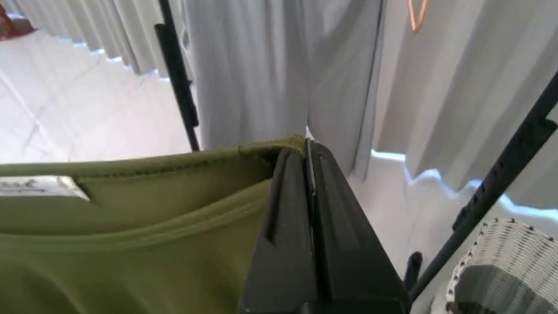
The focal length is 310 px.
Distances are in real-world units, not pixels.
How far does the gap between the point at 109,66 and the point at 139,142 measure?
0.892m

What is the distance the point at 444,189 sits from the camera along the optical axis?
127.0 centimetres

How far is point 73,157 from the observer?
1.457 meters

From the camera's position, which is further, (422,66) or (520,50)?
(422,66)

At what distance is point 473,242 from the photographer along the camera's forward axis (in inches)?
24.55

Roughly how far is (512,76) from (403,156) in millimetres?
519

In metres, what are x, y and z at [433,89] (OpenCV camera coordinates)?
(0.542, -0.237, 1.088)

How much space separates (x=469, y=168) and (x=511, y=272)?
0.539 m

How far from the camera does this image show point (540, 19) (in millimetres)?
812

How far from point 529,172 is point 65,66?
2.625 meters

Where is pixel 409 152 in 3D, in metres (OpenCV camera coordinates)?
(0.548, -0.021, 1.305)

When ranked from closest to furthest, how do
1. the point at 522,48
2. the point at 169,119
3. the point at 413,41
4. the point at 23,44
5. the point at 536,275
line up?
1. the point at 536,275
2. the point at 522,48
3. the point at 413,41
4. the point at 169,119
5. the point at 23,44

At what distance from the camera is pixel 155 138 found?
153.7cm

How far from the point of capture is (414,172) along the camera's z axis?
1.292 meters

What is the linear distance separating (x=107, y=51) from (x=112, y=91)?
0.462m

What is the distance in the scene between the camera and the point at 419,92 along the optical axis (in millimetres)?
1134

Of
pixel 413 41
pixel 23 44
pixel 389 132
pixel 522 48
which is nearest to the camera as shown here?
pixel 522 48

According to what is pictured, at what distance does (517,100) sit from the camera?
3.107 feet

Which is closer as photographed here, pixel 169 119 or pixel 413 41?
pixel 413 41

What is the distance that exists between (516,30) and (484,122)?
0.992ft

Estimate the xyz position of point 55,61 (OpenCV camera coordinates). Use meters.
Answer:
(-1.561, -0.663, 2.131)

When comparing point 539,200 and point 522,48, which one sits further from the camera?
point 539,200

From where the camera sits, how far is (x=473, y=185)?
1230 mm
